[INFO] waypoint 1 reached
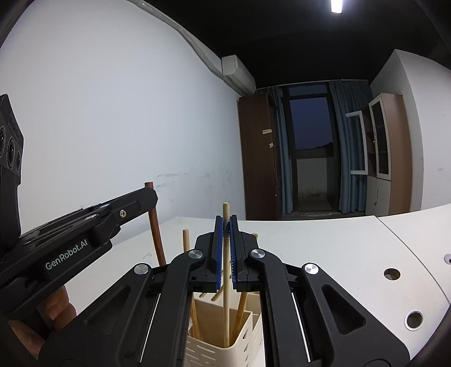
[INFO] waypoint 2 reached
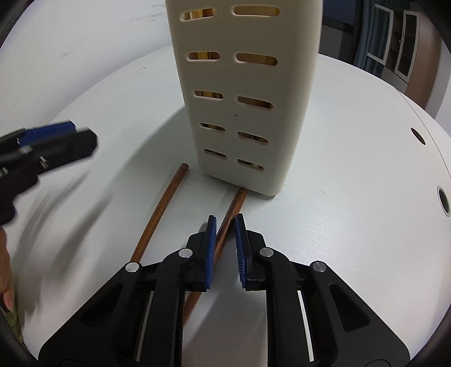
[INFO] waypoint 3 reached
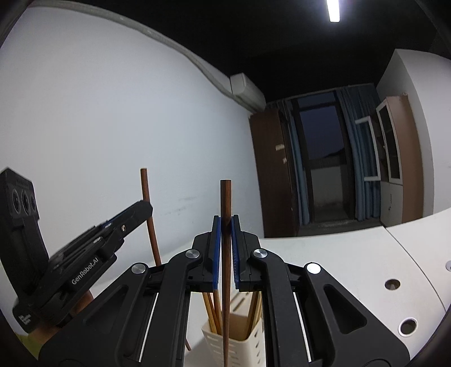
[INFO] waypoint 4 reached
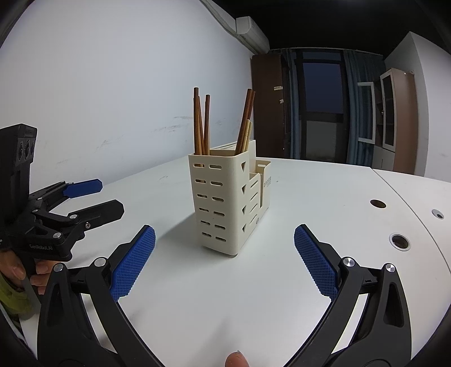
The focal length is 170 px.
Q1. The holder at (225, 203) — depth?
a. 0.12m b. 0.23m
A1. b. 0.23m

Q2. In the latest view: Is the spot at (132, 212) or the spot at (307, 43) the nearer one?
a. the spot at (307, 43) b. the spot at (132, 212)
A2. b. the spot at (132, 212)

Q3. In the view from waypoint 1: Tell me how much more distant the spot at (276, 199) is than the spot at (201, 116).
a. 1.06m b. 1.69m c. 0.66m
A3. c. 0.66m

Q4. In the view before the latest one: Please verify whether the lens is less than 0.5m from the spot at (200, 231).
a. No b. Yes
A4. a. No

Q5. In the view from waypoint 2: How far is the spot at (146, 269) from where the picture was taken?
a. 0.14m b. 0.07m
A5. b. 0.07m

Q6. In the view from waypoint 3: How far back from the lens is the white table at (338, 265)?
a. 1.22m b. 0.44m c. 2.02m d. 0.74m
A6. b. 0.44m

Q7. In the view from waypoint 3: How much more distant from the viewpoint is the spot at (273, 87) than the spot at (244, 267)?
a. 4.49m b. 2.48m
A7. b. 2.48m

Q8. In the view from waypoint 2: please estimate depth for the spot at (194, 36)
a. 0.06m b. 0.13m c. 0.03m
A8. a. 0.06m

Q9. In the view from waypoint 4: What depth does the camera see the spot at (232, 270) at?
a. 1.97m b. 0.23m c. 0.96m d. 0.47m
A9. b. 0.23m

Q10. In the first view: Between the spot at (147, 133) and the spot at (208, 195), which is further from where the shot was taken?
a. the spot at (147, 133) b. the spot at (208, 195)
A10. b. the spot at (208, 195)

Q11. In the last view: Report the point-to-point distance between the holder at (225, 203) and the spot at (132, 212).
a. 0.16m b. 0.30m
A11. b. 0.30m

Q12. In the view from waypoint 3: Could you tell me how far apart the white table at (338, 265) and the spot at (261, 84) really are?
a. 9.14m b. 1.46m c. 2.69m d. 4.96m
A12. c. 2.69m

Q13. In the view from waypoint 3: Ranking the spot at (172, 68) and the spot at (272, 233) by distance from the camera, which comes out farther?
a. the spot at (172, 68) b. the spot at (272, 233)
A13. b. the spot at (272, 233)

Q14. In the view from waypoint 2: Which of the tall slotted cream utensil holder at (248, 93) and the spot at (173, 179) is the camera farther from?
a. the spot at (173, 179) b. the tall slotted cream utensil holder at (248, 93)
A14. a. the spot at (173, 179)

